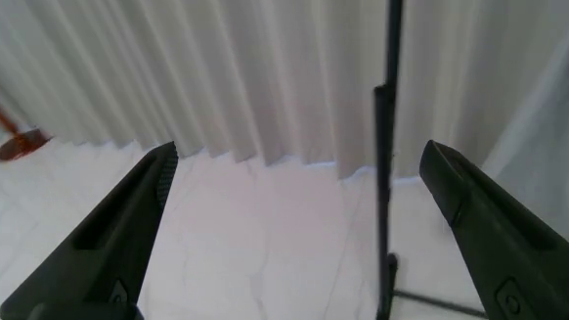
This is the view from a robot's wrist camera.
[request] Checking: how far is point (565,182) from point (21,167), in centimeters?
[reply] 263.6 centimeters
[request] Checking: how far is point (232,311) from my camera right now, in centimeters?
[reply] 102.7 centimeters
[request] Tell me the distance between the camera and point (565,182). Give it in centimeters.
[reply] 55.2 centimeters
[request] depth of point (314,104)
Give it in centimeters.
[reply] 128.7 centimeters
[request] Camera distance of point (24,29), in centimeters?
[reply] 153.4 centimeters
[request] How far would I have to move to get from point (314,104) to point (24,29) in a straight line, in centimeters?
[reply] 151.6 centimeters
[request] How far away does point (21,167) sit from the point where this was shot, in centimeters?
[reply] 199.6 centimeters
